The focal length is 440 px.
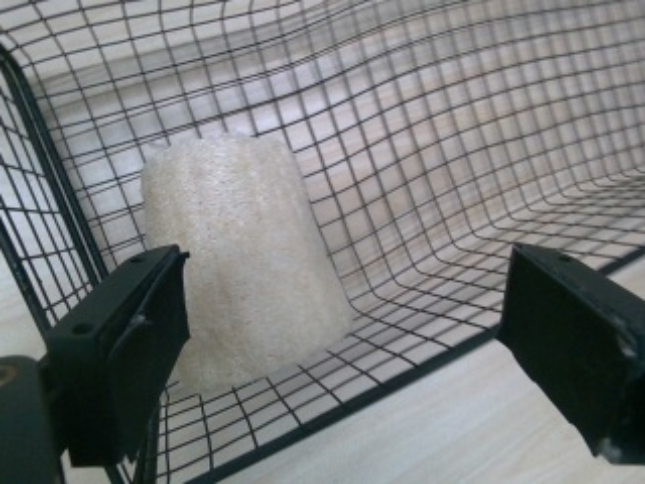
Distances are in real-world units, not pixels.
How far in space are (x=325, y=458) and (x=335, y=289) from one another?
0.371 ft

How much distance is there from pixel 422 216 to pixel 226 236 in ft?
0.410

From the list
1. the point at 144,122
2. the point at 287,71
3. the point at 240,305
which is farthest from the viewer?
the point at 287,71

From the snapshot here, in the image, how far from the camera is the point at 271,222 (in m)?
0.137

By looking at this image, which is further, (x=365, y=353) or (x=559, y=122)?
(x=559, y=122)

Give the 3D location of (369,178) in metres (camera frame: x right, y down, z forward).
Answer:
(0.023, -0.031, 0.218)

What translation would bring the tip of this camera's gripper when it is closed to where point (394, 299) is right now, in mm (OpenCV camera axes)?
(32, 22, 110)

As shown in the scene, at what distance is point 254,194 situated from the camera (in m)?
0.137

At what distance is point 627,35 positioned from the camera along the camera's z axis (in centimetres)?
27.5

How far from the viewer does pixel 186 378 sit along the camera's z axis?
134 millimetres

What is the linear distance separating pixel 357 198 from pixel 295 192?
73mm

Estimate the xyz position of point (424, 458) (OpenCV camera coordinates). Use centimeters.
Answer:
(5.3, 11.4, 23.3)

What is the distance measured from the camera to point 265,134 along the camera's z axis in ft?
0.654

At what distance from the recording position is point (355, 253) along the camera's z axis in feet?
0.707

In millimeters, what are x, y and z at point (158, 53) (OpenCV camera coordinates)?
(-69, -80, 181)

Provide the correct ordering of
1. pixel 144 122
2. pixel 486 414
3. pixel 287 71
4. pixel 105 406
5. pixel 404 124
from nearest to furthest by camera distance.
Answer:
pixel 105 406 → pixel 144 122 → pixel 287 71 → pixel 404 124 → pixel 486 414

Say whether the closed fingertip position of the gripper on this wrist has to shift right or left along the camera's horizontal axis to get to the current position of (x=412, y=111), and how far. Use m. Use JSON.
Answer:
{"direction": "right", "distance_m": 0.041}

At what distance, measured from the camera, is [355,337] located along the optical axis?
8.58 inches

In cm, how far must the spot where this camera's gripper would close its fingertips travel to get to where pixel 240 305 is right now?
3.5

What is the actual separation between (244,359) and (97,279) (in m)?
0.083

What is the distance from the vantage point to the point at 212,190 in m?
0.133

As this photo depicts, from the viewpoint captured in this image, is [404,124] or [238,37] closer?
[238,37]

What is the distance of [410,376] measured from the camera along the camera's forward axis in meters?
0.131

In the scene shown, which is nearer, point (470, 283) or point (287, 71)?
point (287, 71)

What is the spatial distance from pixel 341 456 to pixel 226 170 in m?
0.157

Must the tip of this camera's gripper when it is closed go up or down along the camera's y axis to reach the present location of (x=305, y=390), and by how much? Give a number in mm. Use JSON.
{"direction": "down", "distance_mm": 63}

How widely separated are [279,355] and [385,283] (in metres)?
0.104
